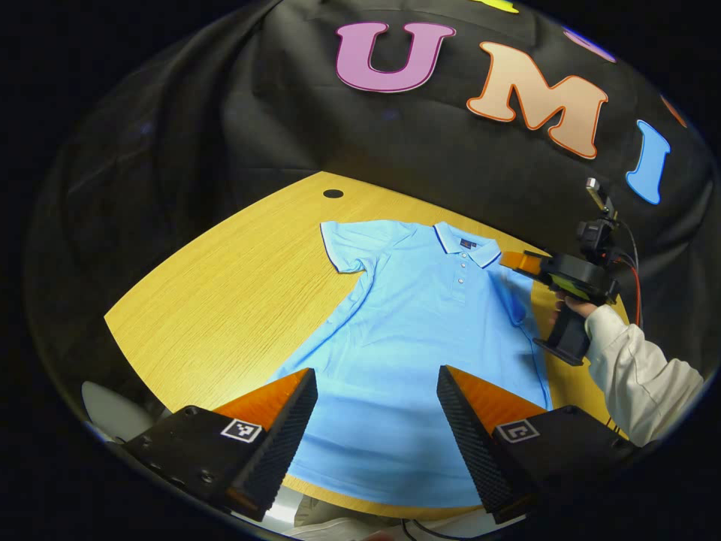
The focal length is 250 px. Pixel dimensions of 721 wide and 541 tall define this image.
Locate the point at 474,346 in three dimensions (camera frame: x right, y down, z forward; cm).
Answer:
(16.3, 12.5, 30.3)

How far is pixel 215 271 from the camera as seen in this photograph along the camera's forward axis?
386 millimetres

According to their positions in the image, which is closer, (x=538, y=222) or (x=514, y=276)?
(x=514, y=276)

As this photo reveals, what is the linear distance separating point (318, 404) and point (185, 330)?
0.794ft

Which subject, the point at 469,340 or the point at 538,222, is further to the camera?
the point at 538,222

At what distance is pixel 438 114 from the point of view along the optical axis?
1.432ft

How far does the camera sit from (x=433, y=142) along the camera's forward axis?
49.6cm

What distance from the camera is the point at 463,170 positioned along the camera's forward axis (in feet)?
1.674

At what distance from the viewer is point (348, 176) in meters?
0.675

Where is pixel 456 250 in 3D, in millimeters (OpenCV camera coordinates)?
(196, -47, 464)

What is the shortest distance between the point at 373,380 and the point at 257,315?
0.195 m

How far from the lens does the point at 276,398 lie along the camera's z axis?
100 millimetres

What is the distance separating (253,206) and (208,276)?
26.7cm

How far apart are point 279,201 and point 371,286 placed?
37.9 cm

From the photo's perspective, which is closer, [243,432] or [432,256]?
[243,432]

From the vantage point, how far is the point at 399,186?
625 mm

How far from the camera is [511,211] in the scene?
20.28 inches
